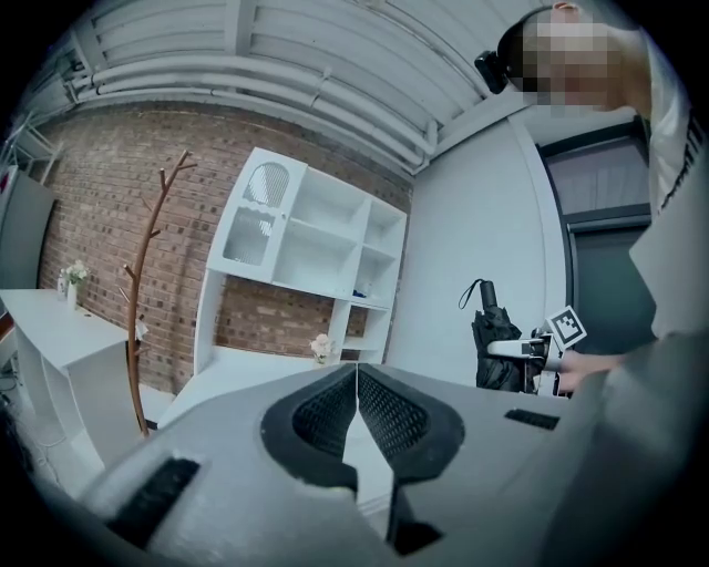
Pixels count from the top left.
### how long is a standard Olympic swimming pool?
An Olympic swimming pool is 50 metres long.

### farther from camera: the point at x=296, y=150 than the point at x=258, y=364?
yes

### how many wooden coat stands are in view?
There is one wooden coat stand.

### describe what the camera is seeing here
A fisheye view over a gripper's black jaws shows a room with a brick wall, white furniture, a wooden coat stand, and a person at the right with a black folded umbrella at a second gripper.

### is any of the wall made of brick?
Yes, the wall behind the furniture is brick.

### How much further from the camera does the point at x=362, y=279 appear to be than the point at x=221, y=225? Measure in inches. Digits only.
23.0

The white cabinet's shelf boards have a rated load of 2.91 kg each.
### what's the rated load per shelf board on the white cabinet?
2.91 kg each

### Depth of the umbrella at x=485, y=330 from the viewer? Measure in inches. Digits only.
10.6

